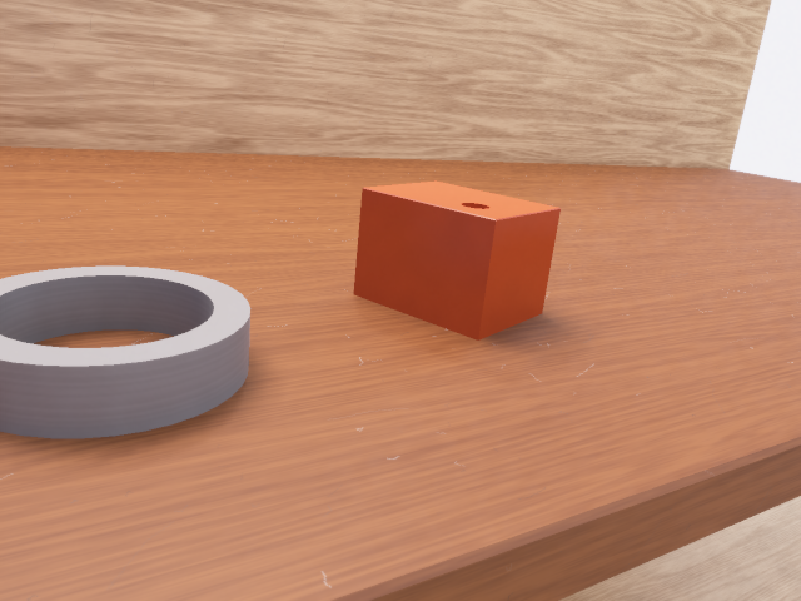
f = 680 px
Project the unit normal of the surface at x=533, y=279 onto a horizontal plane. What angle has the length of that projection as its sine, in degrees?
90

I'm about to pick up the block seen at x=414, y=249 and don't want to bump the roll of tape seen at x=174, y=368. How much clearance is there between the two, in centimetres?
9

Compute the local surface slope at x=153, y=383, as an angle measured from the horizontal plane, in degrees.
90

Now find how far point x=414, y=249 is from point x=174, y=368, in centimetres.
15

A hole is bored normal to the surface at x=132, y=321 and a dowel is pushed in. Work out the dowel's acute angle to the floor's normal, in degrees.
90

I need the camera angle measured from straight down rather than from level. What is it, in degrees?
72

